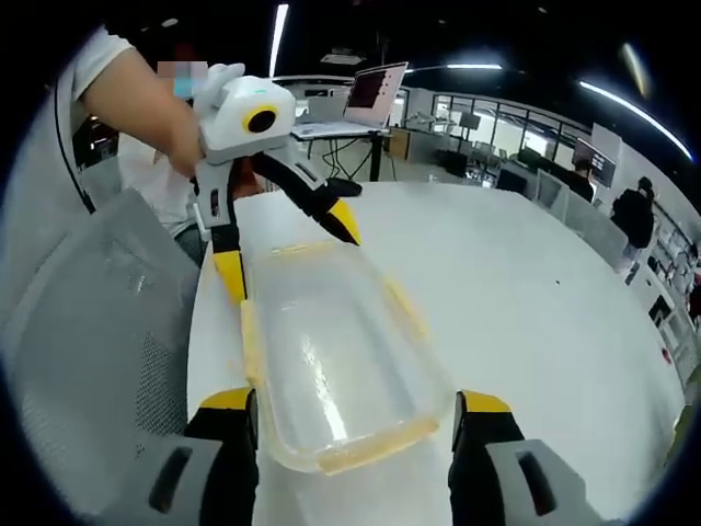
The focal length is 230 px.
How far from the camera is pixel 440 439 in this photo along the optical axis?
0.477 feet

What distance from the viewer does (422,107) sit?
4560 mm

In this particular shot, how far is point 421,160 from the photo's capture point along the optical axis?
4141 mm

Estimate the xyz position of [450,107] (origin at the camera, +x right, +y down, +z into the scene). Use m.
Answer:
(2.466, -4.306, 4.186)

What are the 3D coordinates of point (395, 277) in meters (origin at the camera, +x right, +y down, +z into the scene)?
(0.058, -0.003, 0.298)

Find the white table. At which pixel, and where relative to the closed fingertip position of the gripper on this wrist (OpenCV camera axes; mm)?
(526, 286), offset (280, -45, 179)

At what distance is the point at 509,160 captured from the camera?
10.473 feet

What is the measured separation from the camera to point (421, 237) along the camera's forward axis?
0.385 m

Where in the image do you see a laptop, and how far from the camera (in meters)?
[372,93], 0.562 meters

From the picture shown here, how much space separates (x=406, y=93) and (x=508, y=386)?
6.807 m

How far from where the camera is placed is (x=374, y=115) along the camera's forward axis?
1.875ft

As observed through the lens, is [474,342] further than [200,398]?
Yes

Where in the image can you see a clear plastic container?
[329, 362]

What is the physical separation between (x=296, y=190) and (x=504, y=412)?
233 millimetres

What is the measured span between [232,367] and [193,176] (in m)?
0.187

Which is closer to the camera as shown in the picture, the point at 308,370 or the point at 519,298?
the point at 308,370

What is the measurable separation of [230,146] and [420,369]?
0.236 m

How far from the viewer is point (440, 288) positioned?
287 millimetres

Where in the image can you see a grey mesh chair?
(98,329)

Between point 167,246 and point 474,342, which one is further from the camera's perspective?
point 167,246

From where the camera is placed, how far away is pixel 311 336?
19.9 cm
